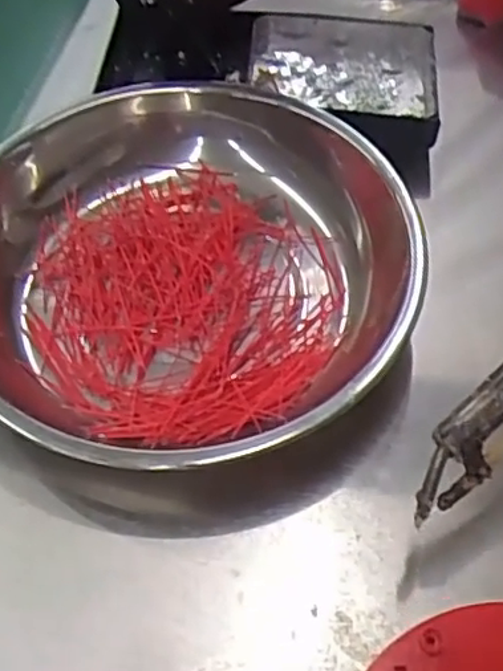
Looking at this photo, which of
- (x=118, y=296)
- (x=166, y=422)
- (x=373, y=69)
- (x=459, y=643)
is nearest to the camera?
(x=459, y=643)

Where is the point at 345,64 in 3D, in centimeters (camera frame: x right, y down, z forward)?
(4.9, -14.2, 40.3)

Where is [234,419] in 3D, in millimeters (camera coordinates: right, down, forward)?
(-7, 32, 293)

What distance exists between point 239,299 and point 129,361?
5.4 centimetres

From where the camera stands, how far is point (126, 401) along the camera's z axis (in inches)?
11.87

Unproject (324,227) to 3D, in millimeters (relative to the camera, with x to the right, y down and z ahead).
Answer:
(33, -49, 350)

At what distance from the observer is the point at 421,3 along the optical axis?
47.3 centimetres

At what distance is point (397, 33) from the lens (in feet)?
1.322

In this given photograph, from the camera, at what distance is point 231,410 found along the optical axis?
0.295 metres

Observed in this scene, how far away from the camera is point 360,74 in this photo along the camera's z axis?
39.9cm

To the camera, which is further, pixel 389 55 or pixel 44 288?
pixel 389 55

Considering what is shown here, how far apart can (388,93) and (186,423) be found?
0.683 ft

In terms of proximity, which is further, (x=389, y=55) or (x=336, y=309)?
(x=389, y=55)

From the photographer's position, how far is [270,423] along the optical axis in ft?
0.965

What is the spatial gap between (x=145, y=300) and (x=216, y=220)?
54 mm

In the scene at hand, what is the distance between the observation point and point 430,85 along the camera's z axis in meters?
0.384

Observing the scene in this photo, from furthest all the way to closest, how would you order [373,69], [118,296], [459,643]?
1. [373,69]
2. [118,296]
3. [459,643]

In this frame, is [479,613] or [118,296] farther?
[118,296]

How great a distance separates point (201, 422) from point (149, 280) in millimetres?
71

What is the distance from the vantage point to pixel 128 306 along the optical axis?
0.322m

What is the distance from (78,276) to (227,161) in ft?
0.289

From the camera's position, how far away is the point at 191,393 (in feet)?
0.985
